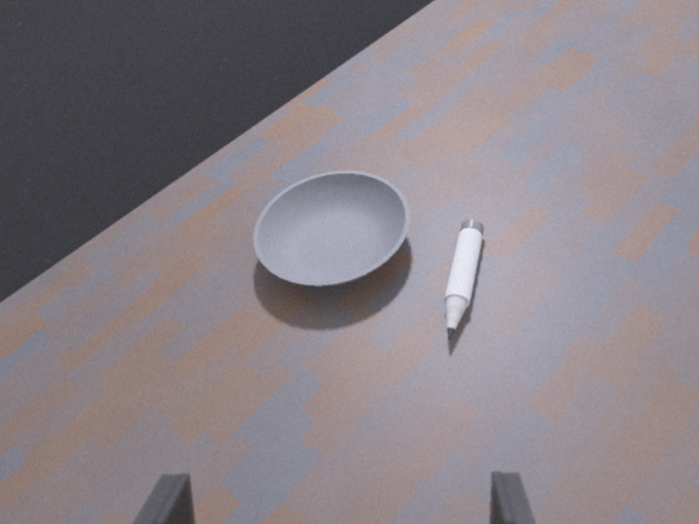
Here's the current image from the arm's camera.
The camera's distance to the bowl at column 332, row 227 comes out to 41.8cm.
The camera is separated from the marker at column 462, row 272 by 35.9cm.
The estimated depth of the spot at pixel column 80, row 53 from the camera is 75.2cm.
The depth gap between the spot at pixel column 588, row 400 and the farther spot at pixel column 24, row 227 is 49.2cm.
